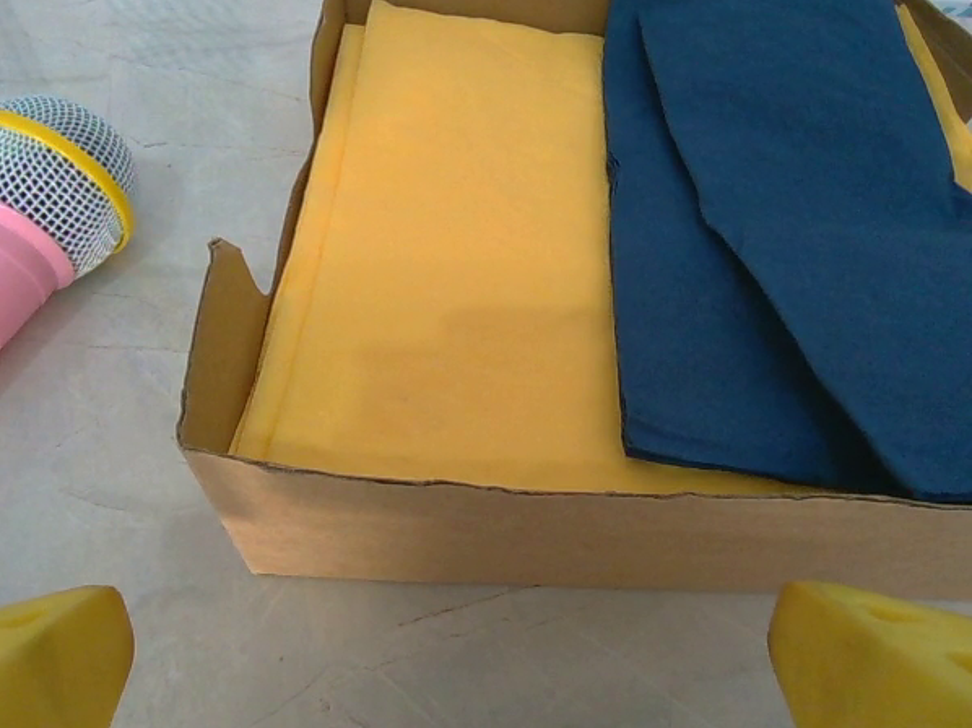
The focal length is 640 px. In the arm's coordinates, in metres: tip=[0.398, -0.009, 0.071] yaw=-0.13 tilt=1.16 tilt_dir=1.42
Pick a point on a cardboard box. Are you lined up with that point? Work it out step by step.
Cardboard box: pixel (312, 524)
Going straight down, the gripper lands at: (436, 709)
Offset right in the picture ~ -0.024 m
Offset up in the picture ~ 0.023 m
Picture right, in the arm's axes = (cos(yaw), sin(yaw)) = (cos(-0.13), sin(-0.13)) = (0.992, -0.130)
Picture up, in the arm's axes = (-sin(yaw), cos(yaw)) = (0.130, 0.992)
Move = offset right * picture right + offset up * picture up = -0.024 * (0.992, -0.130) + 0.023 * (0.130, 0.992) = (-0.021, 0.026) m
New position = tip + move = (0.398, -0.009) + (-0.021, 0.026) = (0.377, 0.017) m
Distance to move = sqrt((-0.021)**2 + 0.026**2) = 0.033 m
Lined up (within 0.02 m)? 0.033 >= 0.02, so no
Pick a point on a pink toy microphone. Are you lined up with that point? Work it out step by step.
Pink toy microphone: pixel (34, 173)
Going straight down, the gripper lands at: (436, 709)
Offset right in the picture ~ -0.111 m
Offset up in the picture ~ 0.121 m
Picture right, in the arm's axes = (cos(yaw), sin(yaw)) = (cos(-0.13), sin(-0.13)) = (0.992, -0.130)
Picture up, in the arm's axes = (-sin(yaw), cos(yaw)) = (0.130, 0.992)
Move = offset right * picture right + offset up * picture up = -0.111 * (0.992, -0.130) + 0.121 * (0.130, 0.992) = (-0.094, 0.134) m
New position = tip + move = (0.398, -0.009) + (-0.094, 0.134) = (0.304, 0.125) m
Distance to move = sqrt((-0.094)**2 + 0.134**2) = 0.164 m
Lined up (within 0.02 m)? 0.164 >= 0.02, so no
